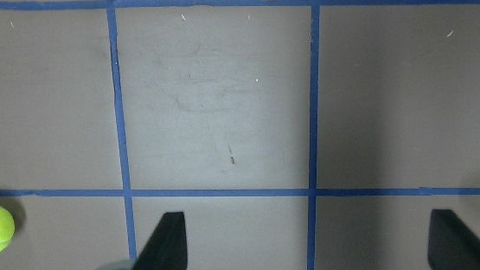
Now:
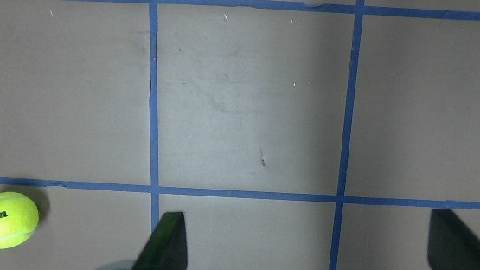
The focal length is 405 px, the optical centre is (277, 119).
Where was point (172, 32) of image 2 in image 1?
[131, 35]
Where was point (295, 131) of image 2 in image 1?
[262, 127]
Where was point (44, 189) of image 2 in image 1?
[18, 198]
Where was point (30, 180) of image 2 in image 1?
[3, 190]
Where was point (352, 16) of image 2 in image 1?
[309, 8]
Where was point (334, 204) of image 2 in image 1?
[306, 197]
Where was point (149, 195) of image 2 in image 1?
[122, 198]
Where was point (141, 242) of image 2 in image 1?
[118, 246]
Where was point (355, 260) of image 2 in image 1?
[333, 252]
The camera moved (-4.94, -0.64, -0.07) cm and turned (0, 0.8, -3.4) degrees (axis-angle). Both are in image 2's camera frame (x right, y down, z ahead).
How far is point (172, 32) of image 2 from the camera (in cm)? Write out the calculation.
Same point in image 1: (131, 35)
Lens distortion: small
Without the rotation = (131, 35) rotated by (0, -0.8, 3.4) degrees = (130, 26)
Shift in x = 130 - 172 = -42 px
Pixels from centre = 130 - 277 = -147 px
Depth = (focal length * move right - pixels from centre * move ahead) / shift = (405 * (-4.94) - (-147) * (-0.07)) / (-42) = (-2000.7 - 10.29) / (-42) = -2010.99 / (-42) = 47.9 cm
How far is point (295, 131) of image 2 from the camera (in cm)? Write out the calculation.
Same point in image 1: (262, 127)
Lens distortion: small
Without the rotation = (262, 127) rotated by (0, -0.8, 3.4) degrees = (256, 126)
Shift in x = 256 - 295 = -39 px
Pixels from centre = 256 - 277 = -21 px
Depth = (focal length * move right - pixels from centre * move ahead) / shift = (405 * (-4.94) - (-21) * (-0.07)) / (-39) = (-2000.7 - 1.47) / (-39) = -2002.17 / (-39) = 51.3 cm
